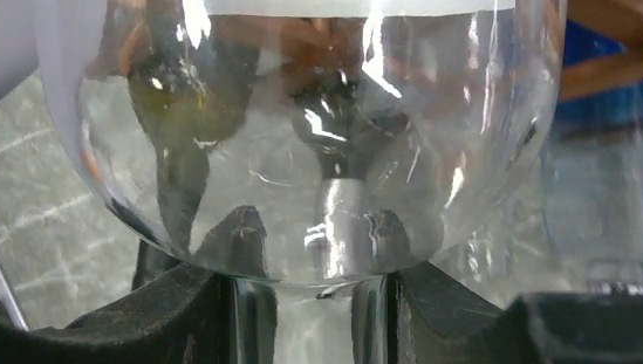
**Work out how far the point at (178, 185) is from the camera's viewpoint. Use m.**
Maybe 0.090 m.

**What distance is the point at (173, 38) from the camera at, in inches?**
It's 3.4 in away.

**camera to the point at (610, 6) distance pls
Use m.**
Looks like 0.186 m.

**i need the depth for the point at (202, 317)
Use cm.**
8.3 cm or so.

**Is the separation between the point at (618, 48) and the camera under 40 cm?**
Yes.

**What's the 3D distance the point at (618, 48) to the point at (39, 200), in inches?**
Roughly 18.4 in.

